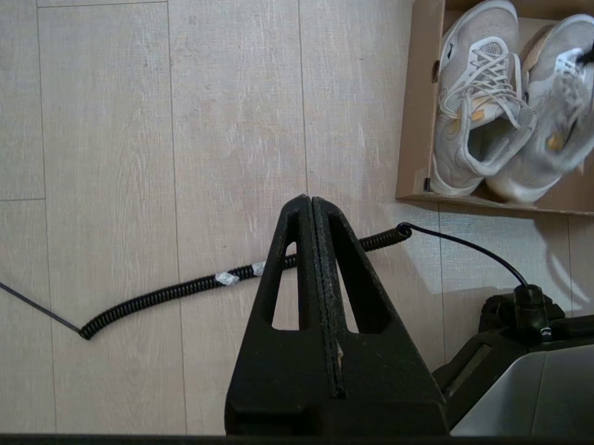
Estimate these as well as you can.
Q: How far does the camera sit from point (91, 351) (mm)? A rough figure will do. Number only.
A: 616
Q: does point (390, 273) sit closer to the lens than point (472, 108) does
Answer yes or no.
A: no
Q: In three-dimensional space, how far apart are point (472, 108) and point (127, 275) (mm)? A rough figure will do. Number only.
A: 559
Q: From point (91, 351), how far is point (390, 273) (mm)? A rough figure will do. Number only.
A: 486
Q: How far does point (476, 148) lie from the point of view of this shot (mm)? A rough figure will do. Number only.
A: 574
Q: depth of point (127, 275)
Measure in mm. A rough figure will do. Number only.
A: 621
Q: How much is the distance from point (378, 230) to point (476, 148) (mm)? A rough figure will do. Number only.
A: 182
